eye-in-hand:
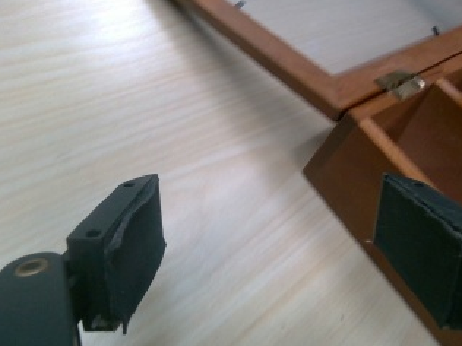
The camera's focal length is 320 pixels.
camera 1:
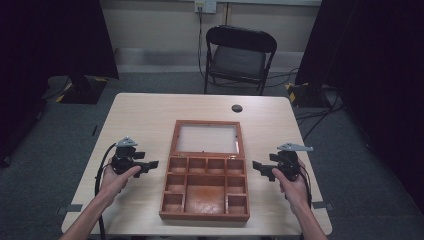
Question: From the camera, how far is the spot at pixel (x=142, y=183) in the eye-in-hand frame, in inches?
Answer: 3.3 inches.

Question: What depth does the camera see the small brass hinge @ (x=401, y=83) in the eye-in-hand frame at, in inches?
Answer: 6.0 inches.

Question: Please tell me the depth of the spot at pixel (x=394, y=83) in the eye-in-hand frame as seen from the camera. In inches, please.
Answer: 6.0 inches.

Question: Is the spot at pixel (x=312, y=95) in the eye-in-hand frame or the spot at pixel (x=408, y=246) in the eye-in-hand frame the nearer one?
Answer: The spot at pixel (x=408, y=246) in the eye-in-hand frame.

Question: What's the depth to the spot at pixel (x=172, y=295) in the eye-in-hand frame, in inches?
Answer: 5.2 inches.

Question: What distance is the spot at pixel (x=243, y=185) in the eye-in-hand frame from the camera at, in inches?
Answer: 6.4 inches.

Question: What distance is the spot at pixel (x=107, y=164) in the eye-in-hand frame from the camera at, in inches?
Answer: 6.1 inches.

